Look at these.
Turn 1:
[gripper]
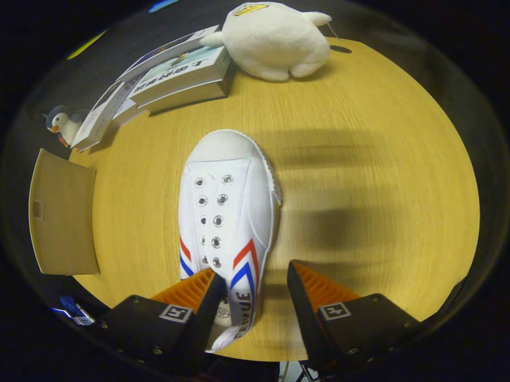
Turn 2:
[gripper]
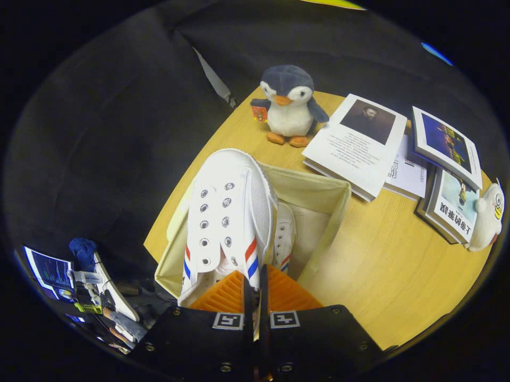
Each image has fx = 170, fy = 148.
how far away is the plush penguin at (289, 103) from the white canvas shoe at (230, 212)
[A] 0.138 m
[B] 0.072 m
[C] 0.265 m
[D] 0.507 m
C

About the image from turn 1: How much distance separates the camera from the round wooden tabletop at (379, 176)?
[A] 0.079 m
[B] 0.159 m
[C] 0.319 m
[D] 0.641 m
B

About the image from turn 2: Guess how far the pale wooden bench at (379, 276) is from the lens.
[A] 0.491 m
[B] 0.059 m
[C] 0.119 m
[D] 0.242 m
D

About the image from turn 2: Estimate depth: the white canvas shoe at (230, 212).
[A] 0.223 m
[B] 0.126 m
B

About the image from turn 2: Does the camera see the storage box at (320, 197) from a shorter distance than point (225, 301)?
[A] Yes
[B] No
B

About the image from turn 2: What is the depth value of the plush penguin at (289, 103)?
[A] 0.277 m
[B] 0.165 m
A

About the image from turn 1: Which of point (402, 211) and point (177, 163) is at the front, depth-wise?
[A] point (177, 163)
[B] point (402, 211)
B

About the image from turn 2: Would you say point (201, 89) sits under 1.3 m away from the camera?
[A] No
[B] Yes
B

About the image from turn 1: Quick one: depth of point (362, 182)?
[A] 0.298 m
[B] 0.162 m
B

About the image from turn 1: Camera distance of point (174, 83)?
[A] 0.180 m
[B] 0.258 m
A

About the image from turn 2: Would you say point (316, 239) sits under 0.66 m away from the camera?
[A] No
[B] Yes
B

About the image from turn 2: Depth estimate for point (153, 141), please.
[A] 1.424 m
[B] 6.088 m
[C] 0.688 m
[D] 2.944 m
C

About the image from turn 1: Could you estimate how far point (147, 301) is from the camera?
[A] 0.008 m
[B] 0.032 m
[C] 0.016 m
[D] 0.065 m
D

